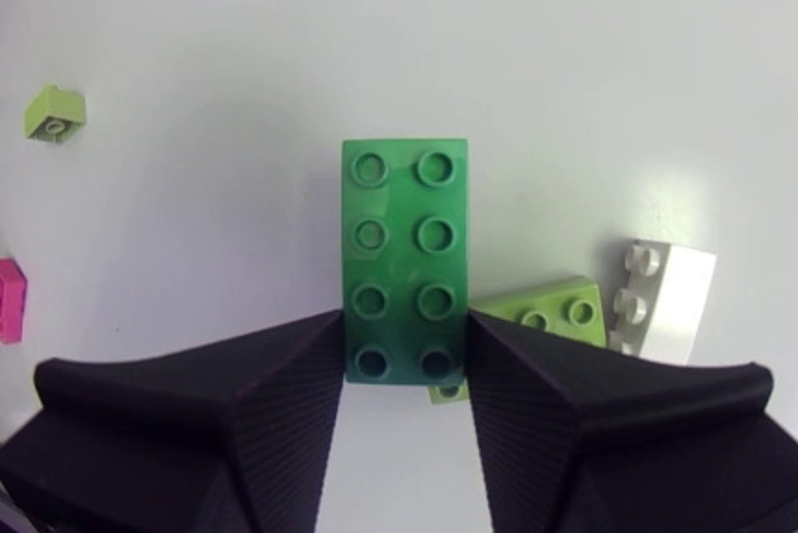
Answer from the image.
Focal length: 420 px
To push the lime brick at (548, 309) toward the dark green long plastic brick at (405, 231), which side of the lime brick at (548, 309) does my hand go on, left or right, from the camera's view?
[A] right [B] left
Answer: A
If this photo were flipped left-to-right, on which side would the lime brick at (548, 309) appear, left or right?
[A] right [B] left
Answer: B
